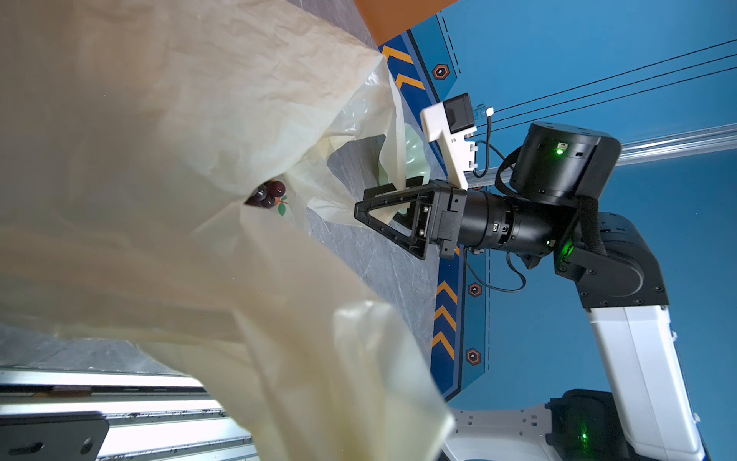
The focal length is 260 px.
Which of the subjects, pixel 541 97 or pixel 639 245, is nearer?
pixel 639 245

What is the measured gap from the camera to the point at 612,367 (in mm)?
260

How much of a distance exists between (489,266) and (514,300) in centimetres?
12.5

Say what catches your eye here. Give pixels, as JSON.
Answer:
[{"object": "braided black cable sleeve", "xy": [590, 223]}]

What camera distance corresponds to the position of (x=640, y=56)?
1.898ft

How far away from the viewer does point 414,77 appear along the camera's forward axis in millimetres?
732

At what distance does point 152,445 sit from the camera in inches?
9.95

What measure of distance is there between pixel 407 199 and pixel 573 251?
0.15 meters

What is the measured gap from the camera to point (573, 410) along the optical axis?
1.074ft

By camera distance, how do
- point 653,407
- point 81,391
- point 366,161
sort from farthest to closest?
point 366,161 → point 653,407 → point 81,391

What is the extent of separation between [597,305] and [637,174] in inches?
32.40

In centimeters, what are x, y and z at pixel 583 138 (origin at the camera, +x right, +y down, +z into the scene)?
(18.5, -6.8, 21.3)

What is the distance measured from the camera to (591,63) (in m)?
0.61

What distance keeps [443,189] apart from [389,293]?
1.408 feet

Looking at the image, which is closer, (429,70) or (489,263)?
(429,70)

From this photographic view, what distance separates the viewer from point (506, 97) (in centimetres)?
73.0

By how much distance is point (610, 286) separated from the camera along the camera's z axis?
0.23 metres

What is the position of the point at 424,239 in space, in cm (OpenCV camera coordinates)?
(6.1, 1.2, 24.2)
